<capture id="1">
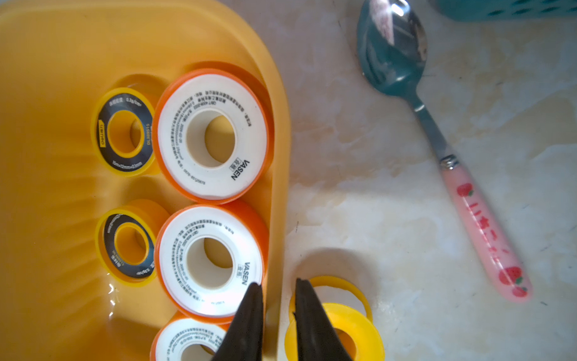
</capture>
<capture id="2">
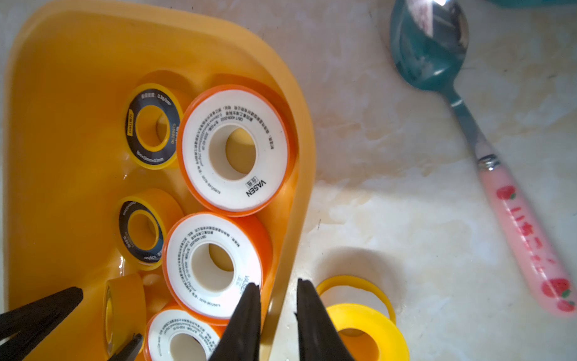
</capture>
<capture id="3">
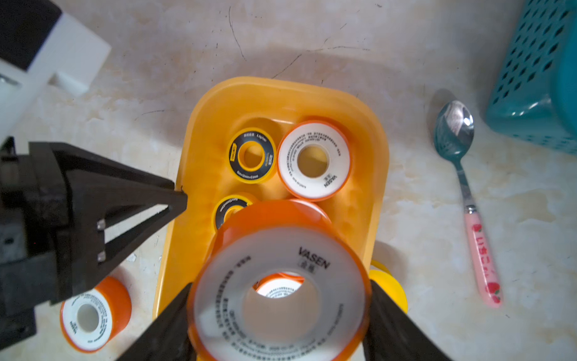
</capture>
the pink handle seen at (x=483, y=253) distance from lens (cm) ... 20.3
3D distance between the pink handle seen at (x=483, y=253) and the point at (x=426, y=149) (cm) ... 10.0
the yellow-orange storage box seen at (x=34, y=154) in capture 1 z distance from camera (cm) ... 12.7
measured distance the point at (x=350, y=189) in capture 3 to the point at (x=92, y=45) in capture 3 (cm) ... 21.1
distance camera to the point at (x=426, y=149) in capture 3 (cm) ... 21.7
